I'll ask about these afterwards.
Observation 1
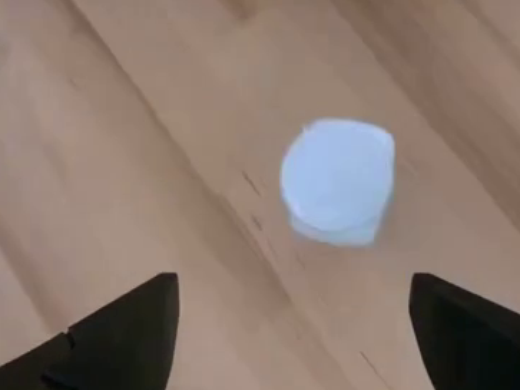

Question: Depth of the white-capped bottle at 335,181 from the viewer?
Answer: 162 millimeters

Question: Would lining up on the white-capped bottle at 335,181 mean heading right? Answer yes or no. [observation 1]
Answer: yes

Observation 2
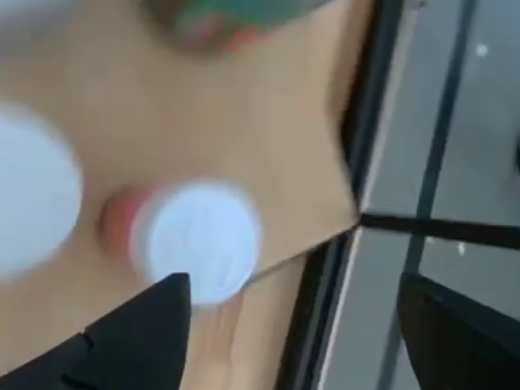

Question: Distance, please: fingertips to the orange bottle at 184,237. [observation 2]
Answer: 50 millimeters

